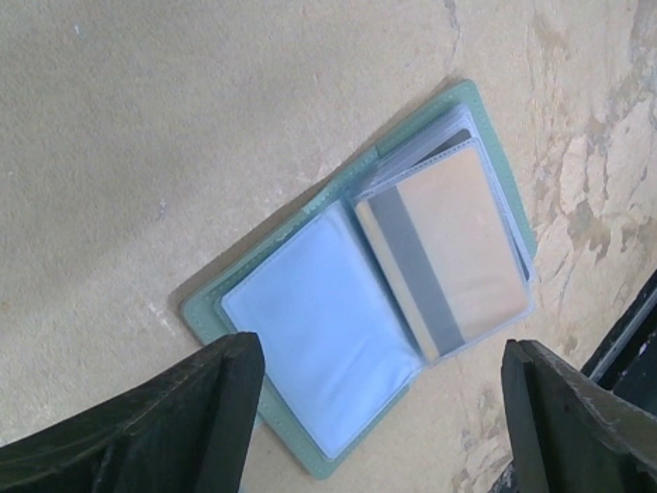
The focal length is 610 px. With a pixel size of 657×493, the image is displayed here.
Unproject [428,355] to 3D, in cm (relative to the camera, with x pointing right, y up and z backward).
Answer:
(4.6, -5.0, -27.3)

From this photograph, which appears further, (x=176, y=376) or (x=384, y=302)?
(x=384, y=302)

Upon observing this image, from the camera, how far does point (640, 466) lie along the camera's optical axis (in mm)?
66

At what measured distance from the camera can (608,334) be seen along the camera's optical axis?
37.7 centimetres

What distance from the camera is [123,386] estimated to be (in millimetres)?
218

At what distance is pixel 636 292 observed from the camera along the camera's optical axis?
1.268 feet

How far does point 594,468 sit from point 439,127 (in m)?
0.191

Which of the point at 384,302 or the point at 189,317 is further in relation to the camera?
the point at 384,302

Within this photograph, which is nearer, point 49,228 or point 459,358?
point 49,228

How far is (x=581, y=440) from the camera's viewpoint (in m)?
0.083

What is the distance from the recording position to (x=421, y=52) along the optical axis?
259mm

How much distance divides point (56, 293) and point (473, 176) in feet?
0.513

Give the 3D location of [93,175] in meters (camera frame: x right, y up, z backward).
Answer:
(-0.072, 0.022, -0.201)

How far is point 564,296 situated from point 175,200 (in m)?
0.234

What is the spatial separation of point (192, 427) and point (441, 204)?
164mm

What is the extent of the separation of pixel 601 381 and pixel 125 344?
0.986ft

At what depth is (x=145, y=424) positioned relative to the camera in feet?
0.301

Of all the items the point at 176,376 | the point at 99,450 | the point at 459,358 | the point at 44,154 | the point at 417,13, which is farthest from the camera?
the point at 459,358

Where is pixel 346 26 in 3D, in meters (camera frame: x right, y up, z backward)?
(0.008, 0.086, -0.238)

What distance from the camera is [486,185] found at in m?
0.248

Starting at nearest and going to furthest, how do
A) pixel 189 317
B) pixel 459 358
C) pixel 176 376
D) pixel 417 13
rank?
pixel 176 376, pixel 189 317, pixel 417 13, pixel 459 358

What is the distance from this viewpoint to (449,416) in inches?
12.10

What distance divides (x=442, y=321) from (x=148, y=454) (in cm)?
19.3
